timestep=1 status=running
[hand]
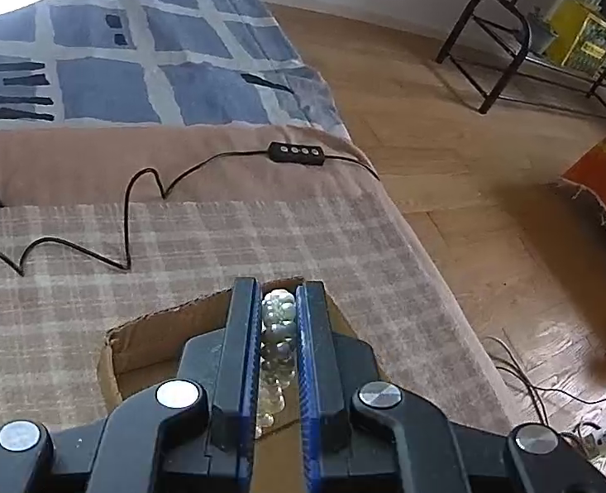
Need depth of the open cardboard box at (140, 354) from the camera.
about 33.4cm
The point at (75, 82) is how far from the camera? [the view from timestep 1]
about 53.1cm
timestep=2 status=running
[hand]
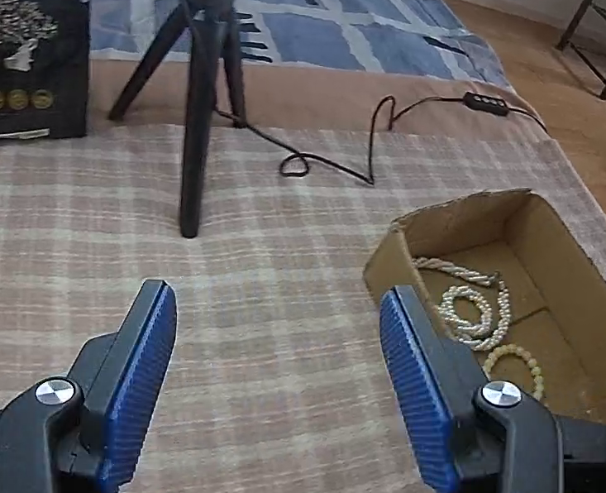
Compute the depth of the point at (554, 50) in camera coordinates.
about 175.1cm
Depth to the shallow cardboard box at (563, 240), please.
about 39.9cm
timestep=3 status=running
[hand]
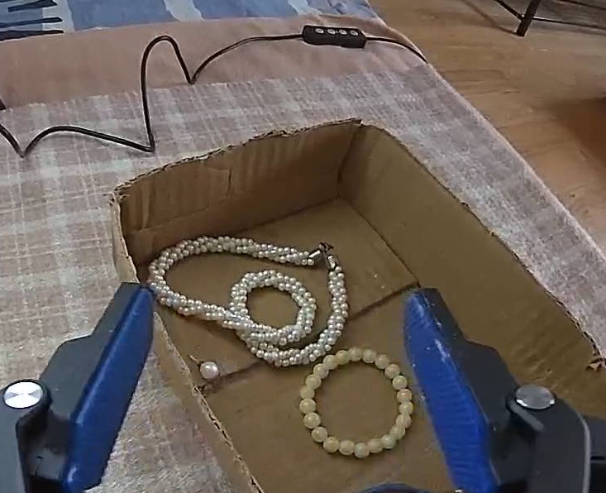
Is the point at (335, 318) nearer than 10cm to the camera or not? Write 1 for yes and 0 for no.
0
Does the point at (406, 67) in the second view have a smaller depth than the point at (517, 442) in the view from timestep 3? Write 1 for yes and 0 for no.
0
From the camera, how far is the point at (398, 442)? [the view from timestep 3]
about 24.2cm
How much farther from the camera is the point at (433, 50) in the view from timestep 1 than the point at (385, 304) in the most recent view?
167.1cm
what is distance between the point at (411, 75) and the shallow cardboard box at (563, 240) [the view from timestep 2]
about 29.8cm
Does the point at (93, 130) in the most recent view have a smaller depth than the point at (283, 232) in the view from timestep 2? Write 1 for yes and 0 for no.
1
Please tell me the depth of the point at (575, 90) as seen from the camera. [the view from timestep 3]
about 139.7cm
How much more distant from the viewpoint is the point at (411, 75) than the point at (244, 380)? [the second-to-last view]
about 28.1cm
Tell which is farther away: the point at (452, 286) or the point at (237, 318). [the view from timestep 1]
the point at (452, 286)
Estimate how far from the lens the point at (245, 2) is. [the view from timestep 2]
about 62.8cm
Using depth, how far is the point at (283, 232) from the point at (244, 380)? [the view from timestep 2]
about 12.7cm
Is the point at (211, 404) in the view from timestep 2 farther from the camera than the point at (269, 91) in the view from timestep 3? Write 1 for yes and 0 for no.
0
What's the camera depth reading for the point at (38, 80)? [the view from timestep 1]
about 50.7cm
